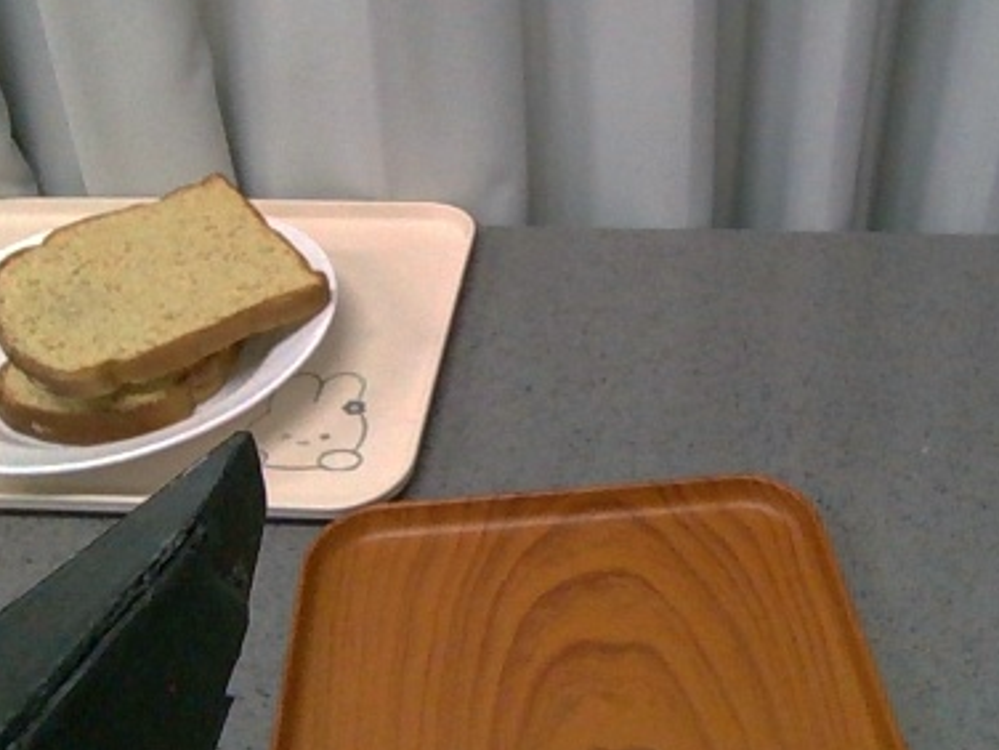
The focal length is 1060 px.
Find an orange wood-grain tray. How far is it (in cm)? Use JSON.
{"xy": [623, 666], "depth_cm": 40.0}
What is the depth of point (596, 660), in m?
0.401
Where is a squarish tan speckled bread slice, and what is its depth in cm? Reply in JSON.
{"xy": [144, 288], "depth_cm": 49.4}
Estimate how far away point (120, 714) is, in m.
0.075
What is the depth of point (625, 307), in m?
0.611
